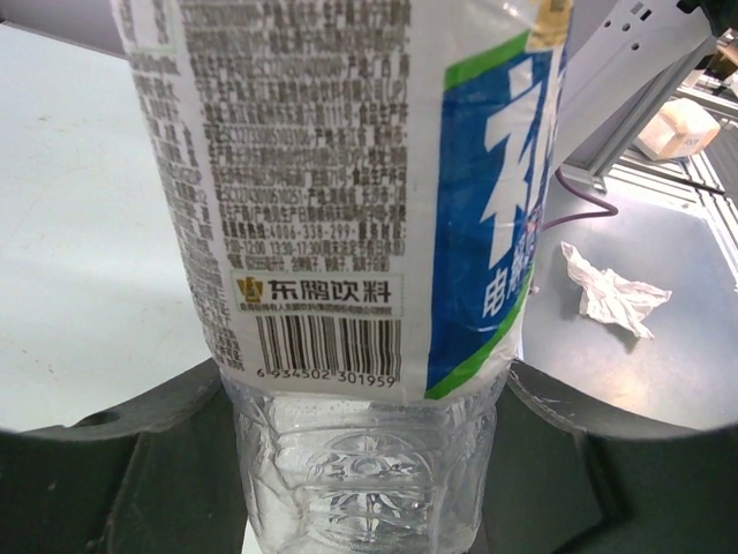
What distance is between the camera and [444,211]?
0.06m

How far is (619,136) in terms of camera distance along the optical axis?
716mm

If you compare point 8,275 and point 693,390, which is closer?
point 8,275

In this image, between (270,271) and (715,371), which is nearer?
(270,271)

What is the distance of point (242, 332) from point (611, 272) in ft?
2.11

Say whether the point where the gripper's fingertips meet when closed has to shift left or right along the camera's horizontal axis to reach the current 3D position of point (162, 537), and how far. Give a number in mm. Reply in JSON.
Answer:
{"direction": "left", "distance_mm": 32}

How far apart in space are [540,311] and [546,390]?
0.50 meters

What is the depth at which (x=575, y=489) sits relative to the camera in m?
0.06

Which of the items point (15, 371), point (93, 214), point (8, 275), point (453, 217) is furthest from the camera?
point (93, 214)

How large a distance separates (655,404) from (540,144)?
566mm

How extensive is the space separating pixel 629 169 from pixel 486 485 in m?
0.87

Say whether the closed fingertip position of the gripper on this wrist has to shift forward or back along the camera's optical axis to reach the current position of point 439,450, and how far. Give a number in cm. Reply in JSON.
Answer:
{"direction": "back", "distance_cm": 5.8}

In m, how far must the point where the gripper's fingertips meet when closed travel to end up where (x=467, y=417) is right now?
0.06

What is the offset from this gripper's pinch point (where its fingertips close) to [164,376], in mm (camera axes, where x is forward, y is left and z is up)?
(257, 188, -70)

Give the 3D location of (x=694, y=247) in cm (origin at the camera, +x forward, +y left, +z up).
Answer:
(71.6, -51.6, 5.3)

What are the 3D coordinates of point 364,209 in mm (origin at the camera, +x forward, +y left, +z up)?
(64, 1, 10)

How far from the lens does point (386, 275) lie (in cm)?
6.9

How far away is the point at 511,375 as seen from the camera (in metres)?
0.10

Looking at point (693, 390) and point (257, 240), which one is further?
point (693, 390)

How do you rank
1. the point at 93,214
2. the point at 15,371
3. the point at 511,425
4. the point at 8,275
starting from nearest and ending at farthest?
the point at 511,425 < the point at 15,371 < the point at 8,275 < the point at 93,214

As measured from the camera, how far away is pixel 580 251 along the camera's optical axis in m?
0.64

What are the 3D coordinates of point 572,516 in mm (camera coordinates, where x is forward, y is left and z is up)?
(66, -30, -35)

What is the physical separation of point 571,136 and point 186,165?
42.5cm

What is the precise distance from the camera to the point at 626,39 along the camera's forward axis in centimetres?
35.8

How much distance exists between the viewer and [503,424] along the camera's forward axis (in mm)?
97

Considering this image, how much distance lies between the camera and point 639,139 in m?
0.85
